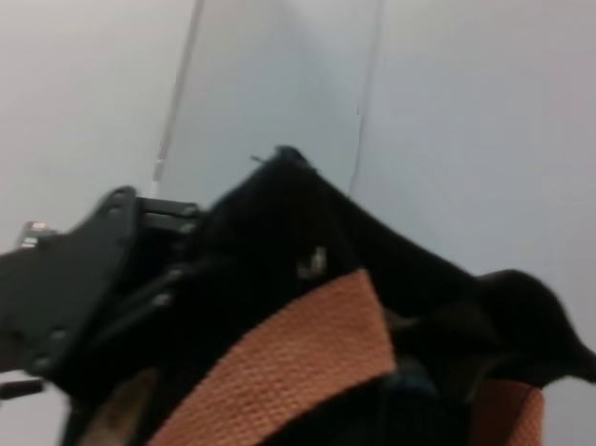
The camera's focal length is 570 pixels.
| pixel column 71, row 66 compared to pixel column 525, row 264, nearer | pixel column 525, row 264 |
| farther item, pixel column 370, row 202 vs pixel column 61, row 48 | pixel column 61, row 48 |
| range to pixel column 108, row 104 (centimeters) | 89.6 |
